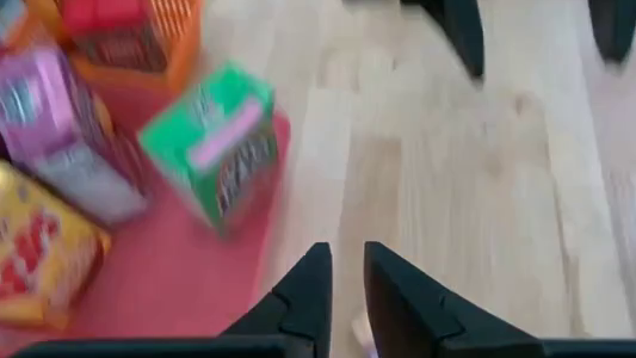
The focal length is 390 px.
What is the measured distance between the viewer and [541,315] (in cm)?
30.1

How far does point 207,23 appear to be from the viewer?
418mm

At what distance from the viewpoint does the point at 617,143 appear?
37.4cm

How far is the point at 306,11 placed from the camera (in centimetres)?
43.3

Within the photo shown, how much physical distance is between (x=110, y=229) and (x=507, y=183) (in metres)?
0.347

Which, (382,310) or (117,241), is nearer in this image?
(382,310)

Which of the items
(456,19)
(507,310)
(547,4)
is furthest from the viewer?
(547,4)

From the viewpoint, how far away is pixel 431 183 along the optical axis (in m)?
0.348

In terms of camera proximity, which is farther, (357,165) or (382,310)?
(357,165)

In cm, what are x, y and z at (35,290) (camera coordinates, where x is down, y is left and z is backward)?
(7.0, 17.8, -23.5)

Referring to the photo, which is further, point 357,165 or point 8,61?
point 357,165

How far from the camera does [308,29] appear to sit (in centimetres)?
42.1

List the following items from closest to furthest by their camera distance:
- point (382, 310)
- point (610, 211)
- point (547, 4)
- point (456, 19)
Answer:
point (382, 310)
point (456, 19)
point (610, 211)
point (547, 4)

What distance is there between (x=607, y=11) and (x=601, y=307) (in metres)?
0.255

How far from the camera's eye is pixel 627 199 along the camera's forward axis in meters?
0.349

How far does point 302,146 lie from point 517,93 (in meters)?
0.227

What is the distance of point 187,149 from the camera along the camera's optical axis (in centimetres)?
21.2

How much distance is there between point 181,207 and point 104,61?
14.5 cm

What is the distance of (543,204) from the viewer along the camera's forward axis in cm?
34.3

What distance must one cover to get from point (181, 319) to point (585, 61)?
0.471 m

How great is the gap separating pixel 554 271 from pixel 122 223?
1.177ft

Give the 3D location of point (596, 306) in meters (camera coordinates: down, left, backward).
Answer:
(0.101, -0.220, -0.306)

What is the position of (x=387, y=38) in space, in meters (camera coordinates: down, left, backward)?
(-0.151, -0.074, -0.420)
